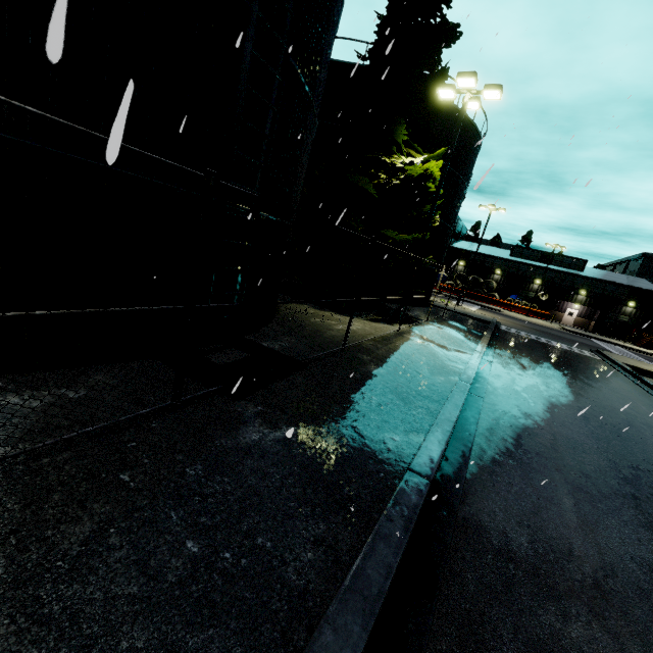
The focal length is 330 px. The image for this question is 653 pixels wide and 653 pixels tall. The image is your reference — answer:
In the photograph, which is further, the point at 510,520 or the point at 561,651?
the point at 510,520

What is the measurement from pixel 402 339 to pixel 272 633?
34.7 ft

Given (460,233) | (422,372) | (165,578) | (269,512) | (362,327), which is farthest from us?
(460,233)

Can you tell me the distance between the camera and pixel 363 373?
806cm

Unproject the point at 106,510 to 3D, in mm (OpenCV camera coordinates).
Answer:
(-2027, 1698, 3010)

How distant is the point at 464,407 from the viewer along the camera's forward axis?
294 inches

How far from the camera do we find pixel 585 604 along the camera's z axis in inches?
131

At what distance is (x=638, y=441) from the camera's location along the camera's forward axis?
8.41 metres

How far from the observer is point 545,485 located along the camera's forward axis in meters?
5.30

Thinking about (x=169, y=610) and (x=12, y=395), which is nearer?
(x=169, y=610)

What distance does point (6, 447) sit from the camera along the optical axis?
3252 mm

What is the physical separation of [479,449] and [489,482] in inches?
37.6

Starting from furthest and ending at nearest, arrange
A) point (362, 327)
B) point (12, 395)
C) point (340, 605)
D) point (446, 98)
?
1. point (446, 98)
2. point (362, 327)
3. point (12, 395)
4. point (340, 605)

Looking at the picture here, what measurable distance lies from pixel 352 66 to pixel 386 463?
67.5 ft

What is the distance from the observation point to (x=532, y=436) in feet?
23.1

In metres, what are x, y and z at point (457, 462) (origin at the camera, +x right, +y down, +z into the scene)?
(2.07, 2.15, 5.15)

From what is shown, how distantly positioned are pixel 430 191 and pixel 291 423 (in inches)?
535

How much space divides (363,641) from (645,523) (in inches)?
212

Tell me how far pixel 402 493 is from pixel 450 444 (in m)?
2.24

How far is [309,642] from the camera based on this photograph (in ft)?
7.13

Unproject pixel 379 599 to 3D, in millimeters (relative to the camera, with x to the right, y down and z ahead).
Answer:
(411, 2137, 2557)

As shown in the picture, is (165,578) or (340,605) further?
(165,578)

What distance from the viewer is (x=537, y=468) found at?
5.74 m
